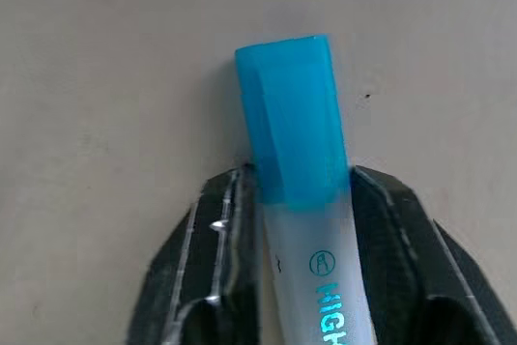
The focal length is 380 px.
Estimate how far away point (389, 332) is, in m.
0.07
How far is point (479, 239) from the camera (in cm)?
11.6
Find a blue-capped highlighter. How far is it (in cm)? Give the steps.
Position in the image: (289, 101)
Edge pixels: (263, 217), (350, 203)
Size in pixels = √((350 - 263)² + (217 - 203)²) = 88 px
Physical size ≈ 2.2 cm
Distance from the camera = focal length · physical size / size in pixels = 380 · 2.2 / 88 = 9.5 cm
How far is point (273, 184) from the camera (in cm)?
9.1
